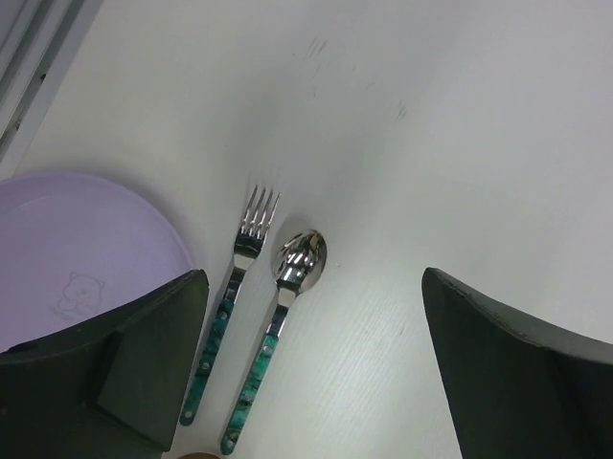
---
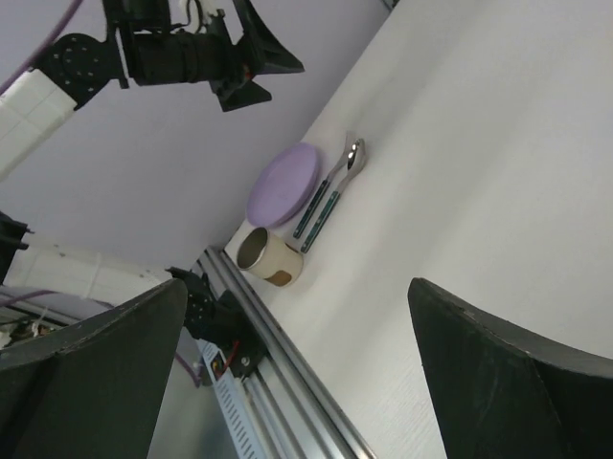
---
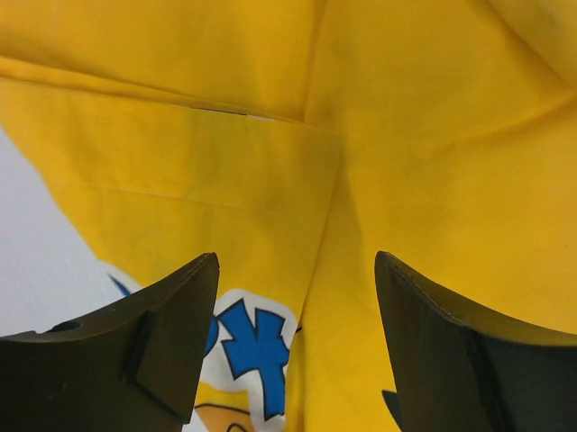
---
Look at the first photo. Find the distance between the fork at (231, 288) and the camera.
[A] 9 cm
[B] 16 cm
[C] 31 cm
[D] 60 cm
C
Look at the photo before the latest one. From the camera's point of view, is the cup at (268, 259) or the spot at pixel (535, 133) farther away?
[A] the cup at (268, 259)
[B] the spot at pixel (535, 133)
A
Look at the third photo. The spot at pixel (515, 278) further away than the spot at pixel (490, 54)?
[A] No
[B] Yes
B
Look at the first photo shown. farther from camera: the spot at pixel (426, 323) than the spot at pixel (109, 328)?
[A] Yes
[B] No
A
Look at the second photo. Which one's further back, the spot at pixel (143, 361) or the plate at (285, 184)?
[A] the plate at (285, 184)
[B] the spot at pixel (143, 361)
A
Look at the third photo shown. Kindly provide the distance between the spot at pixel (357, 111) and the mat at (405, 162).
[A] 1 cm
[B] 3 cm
B
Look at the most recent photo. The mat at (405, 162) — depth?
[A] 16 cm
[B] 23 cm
A
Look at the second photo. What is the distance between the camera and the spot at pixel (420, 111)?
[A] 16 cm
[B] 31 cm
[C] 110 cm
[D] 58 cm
D
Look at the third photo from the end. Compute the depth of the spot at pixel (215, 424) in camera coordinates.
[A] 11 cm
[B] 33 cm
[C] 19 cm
B
